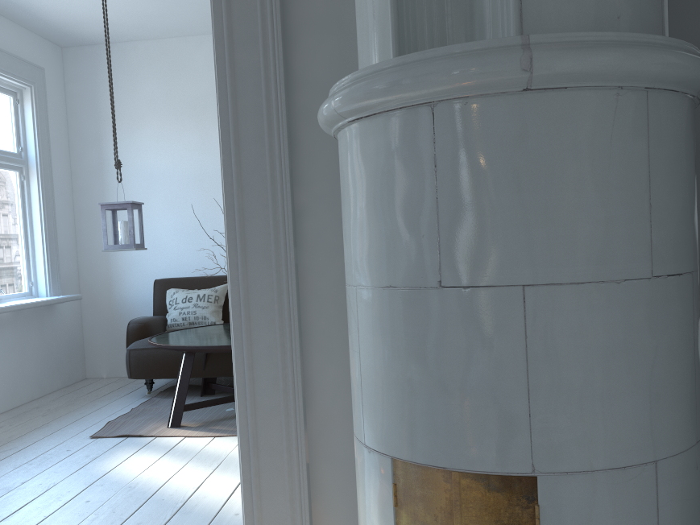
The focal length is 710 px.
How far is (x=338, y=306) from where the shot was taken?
184 centimetres

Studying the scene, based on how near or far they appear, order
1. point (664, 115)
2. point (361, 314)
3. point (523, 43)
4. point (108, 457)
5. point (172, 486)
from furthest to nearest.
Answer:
point (108, 457) → point (172, 486) → point (361, 314) → point (664, 115) → point (523, 43)

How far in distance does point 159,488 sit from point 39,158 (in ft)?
10.9

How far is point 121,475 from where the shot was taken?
10.9 ft

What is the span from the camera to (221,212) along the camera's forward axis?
5.94 metres

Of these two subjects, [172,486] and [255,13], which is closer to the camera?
[255,13]

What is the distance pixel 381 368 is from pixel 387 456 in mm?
167

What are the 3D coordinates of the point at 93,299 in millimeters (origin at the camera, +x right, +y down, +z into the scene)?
(-2192, 321, 6074)

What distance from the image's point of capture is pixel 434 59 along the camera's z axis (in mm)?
1192

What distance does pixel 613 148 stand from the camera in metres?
1.17

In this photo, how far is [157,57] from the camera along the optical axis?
5.95 meters

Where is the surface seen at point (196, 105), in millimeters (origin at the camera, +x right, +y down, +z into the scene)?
(-1265, -1293, 5929)

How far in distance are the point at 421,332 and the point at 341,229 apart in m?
0.64

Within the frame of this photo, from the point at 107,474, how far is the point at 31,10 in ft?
11.5

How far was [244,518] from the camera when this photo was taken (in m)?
1.84

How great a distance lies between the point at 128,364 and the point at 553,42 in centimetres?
452

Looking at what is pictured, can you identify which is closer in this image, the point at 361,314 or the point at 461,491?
the point at 461,491

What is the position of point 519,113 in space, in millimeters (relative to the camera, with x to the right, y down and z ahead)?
(273, -239, 1164)

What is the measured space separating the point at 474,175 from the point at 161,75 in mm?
5277

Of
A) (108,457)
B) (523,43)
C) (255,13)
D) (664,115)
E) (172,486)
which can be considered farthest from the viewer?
(108,457)

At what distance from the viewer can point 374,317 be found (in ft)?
4.39

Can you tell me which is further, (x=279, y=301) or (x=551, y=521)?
(x=279, y=301)

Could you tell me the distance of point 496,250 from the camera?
3.87 ft
